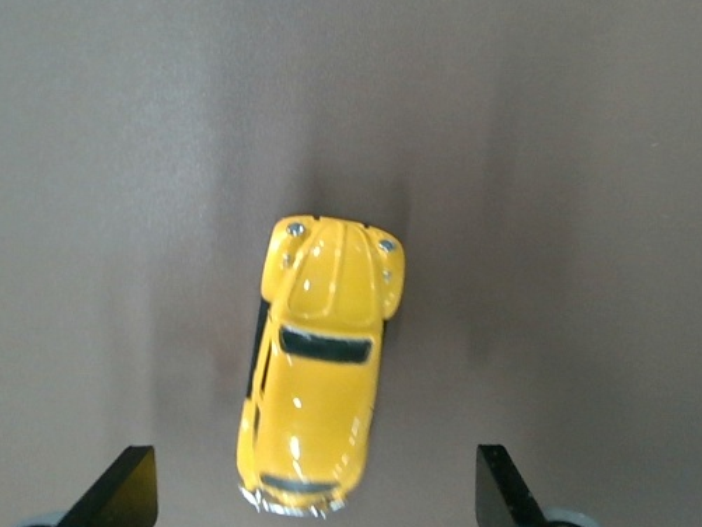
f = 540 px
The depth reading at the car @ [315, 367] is 6.7 in.
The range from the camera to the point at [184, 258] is 7.5 in.
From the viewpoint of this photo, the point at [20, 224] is 7.3 in away.
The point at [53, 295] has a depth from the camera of 7.5 in.
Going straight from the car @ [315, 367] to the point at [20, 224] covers 4.5 in.
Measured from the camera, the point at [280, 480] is 7.0 in away.
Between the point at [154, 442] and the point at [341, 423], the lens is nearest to the point at [341, 423].
